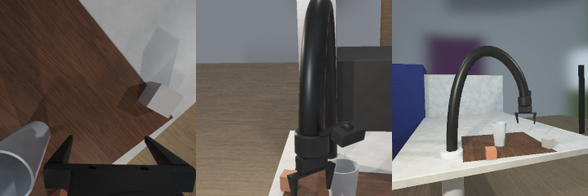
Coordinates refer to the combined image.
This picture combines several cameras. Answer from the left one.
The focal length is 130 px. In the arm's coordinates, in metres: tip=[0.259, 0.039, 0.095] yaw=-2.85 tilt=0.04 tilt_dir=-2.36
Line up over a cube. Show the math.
Cube: pixel (160, 98)
Spot straight below the gripper: (99, 109)
Error right in the picture ~ 0.086 m
Error up in the picture ~ 0.029 m
Picture right, in the arm's axes = (cos(yaw), sin(yaw)) = (cos(-2.85), sin(-2.85)) = (-0.958, -0.287)
Picture up, in the arm's axes = (-sin(yaw), cos(yaw)) = (0.287, -0.958)
Move = error right * picture right + error up * picture up = 0.086 * (-0.958, -0.287) + 0.029 * (0.287, -0.958) = (-0.074, -0.052) m
New position = tip + move = (0.259, 0.039) + (-0.074, -0.052) = (0.185, -0.013) m
Distance to move = sqrt((-0.074)**2 + (-0.052)**2) = 0.090 m
Lined up to begin with (within 0.02 m)? 0.090 >= 0.02, so no
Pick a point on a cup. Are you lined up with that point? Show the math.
Cup: pixel (8, 167)
Spot straight below the gripper: (99, 109)
Error right in the picture ~ -0.137 m
Error up in the picture ~ -0.065 m
Picture right, in the arm's axes = (cos(yaw), sin(yaw)) = (cos(-2.85), sin(-2.85)) = (-0.958, -0.287)
Picture up, in the arm's axes = (-sin(yaw), cos(yaw)) = (0.287, -0.958)
Move = error right * picture right + error up * picture up = -0.137 * (-0.958, -0.287) + (-0.065) * (0.287, -0.958) = (0.113, 0.102) m
New position = tip + move = (0.259, 0.039) + (0.113, 0.102) = (0.372, 0.141) m
Distance to move = sqrt(0.113**2 + 0.102**2) = 0.152 m
Lined up (within 0.02 m)? 0.152 >= 0.02, so no
